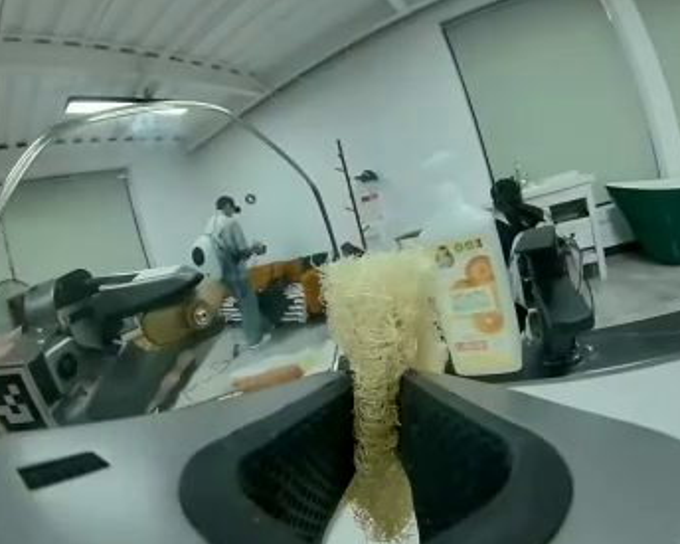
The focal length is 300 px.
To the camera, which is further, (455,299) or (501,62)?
(501,62)

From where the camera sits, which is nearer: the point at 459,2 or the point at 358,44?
the point at 459,2

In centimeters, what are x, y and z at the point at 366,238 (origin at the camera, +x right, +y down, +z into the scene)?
(26.4, -33.5, 296.6)

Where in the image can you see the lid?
[30, 173]

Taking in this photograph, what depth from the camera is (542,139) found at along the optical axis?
211.3 centimetres

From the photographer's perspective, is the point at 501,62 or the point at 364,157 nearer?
the point at 501,62

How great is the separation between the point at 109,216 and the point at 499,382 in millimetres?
4843

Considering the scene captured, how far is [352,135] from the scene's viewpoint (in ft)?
9.882

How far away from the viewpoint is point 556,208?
184.0cm

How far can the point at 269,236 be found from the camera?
396.3cm

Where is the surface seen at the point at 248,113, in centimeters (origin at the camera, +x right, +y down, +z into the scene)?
(-129.4, -208.3, 364.0)

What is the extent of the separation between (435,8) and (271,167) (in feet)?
8.678

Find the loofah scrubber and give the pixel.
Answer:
[382, 331]

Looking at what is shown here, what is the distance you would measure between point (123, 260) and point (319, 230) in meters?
2.857

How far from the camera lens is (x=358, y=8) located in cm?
225.5

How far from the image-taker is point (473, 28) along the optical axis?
6.837 feet

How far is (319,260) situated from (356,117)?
5.644 ft

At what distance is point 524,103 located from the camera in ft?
6.873

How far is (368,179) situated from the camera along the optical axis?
297.5cm
